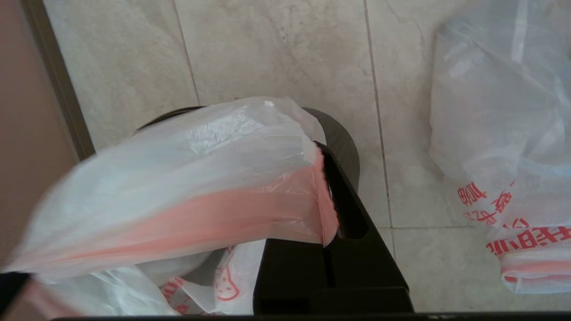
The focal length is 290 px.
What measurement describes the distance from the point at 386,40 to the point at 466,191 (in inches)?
8.41

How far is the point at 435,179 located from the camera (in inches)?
16.44

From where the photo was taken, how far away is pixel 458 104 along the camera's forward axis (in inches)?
12.52

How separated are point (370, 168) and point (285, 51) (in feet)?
0.724

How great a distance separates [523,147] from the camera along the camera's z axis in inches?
10.50

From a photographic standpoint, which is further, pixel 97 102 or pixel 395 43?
pixel 97 102

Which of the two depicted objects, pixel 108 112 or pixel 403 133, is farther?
pixel 108 112

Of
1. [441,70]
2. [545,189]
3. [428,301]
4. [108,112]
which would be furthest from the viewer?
[108,112]

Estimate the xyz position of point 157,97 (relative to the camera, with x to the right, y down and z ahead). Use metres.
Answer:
(-0.239, -0.120, 0.538)

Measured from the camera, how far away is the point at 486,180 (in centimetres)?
27.9

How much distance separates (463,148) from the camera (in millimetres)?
296

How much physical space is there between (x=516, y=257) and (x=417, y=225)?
17.0cm

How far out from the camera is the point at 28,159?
20.81 inches

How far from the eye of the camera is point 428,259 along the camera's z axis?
0.455 m

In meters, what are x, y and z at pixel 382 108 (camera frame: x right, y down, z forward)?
(0.138, -0.075, 0.409)

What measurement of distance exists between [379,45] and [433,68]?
0.248 ft

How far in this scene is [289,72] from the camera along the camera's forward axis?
444 millimetres
